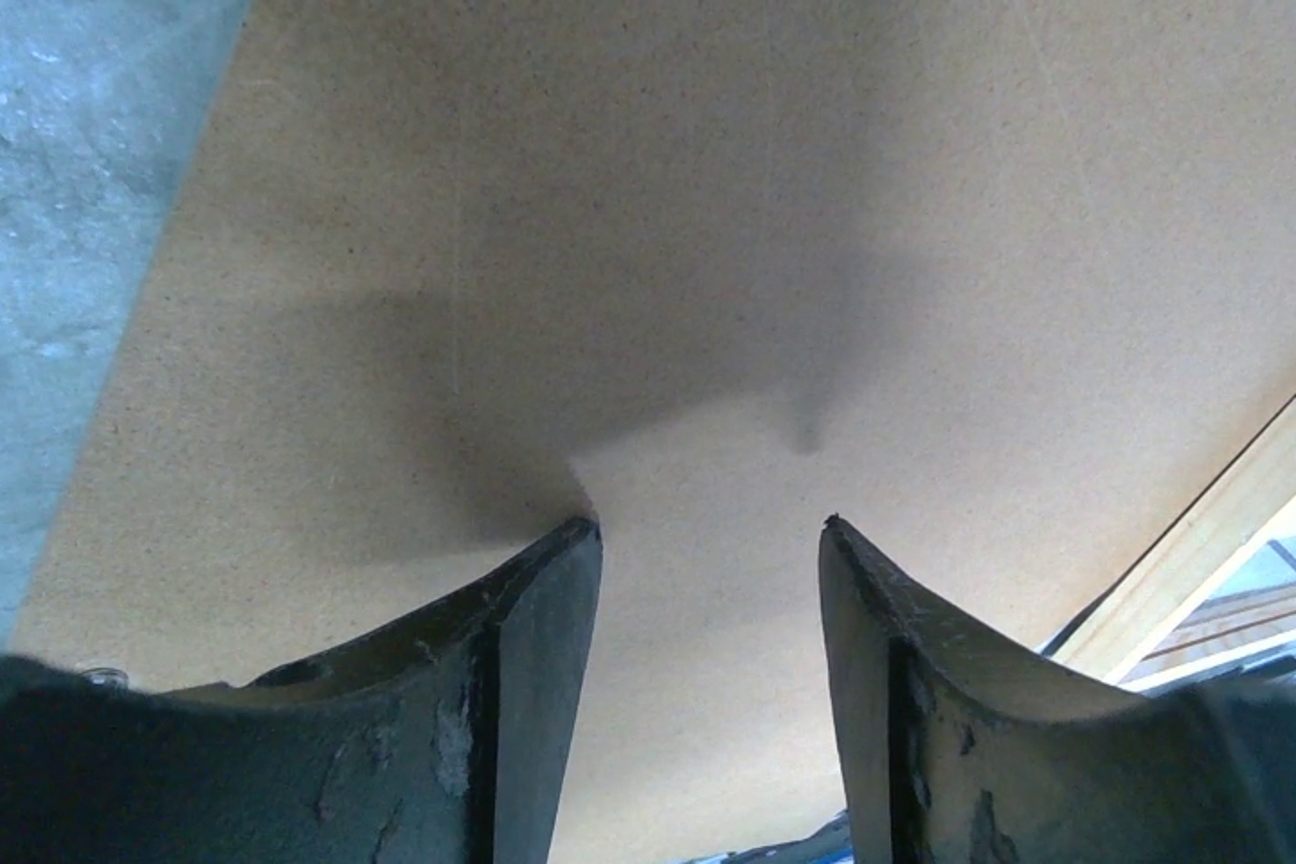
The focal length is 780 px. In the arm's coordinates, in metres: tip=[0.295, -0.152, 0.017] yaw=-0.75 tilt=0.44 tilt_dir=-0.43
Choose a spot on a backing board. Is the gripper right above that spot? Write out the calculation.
Backing board: at (693, 216)
Spot straight below the gripper: (686, 498)
Offset right in the image ≈ 0.002 m
Offset up in the image ≈ 0.061 m
Image right, in the arm's axes = (cos(yaw), sin(yaw)) = (cos(-0.75), sin(-0.75)) = (0.732, -0.682)
Image up, in the arm's axes = (-sin(yaw), cos(yaw)) = (0.682, 0.732)
Move = offset right × image right + offset up × image up = 0.002 × (0.732, -0.682) + 0.061 × (0.682, 0.732) = (0.043, 0.043) m
Target = tip + move = (0.295, -0.152) + (0.043, 0.043) = (0.338, -0.109) m
Length of the move = √(0.043² + 0.043²) = 0.061 m
Lined up (within 0.02 m)? 0.061 ≥ 0.02, so no
